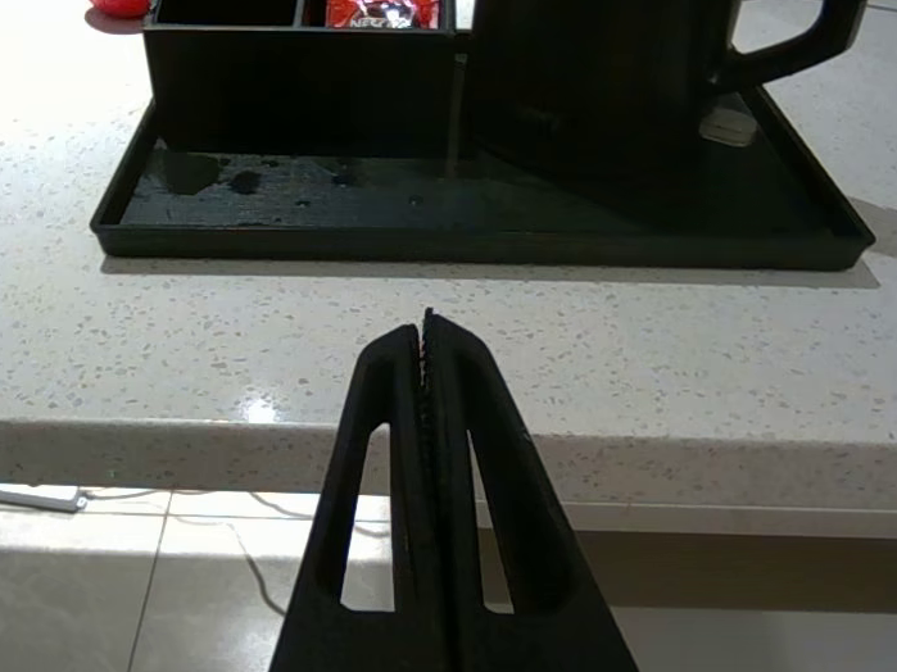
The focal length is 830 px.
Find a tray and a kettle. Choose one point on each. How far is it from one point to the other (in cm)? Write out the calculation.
Tray: at (747, 213), depth ≈ 38.0 cm
Kettle: at (605, 62), depth ≈ 38.2 cm
Offset across the image ≈ 9.6 cm
Depth offset = 38.2 - 38.0 = 0.2 cm
Distance = sqrt(offset across the image^2 + depth offset^2) = sqrt(9.6^2 + 0.2^2) = 9.6 cm
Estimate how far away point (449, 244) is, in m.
0.357
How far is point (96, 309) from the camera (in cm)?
34.1
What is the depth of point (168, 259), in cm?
36.8
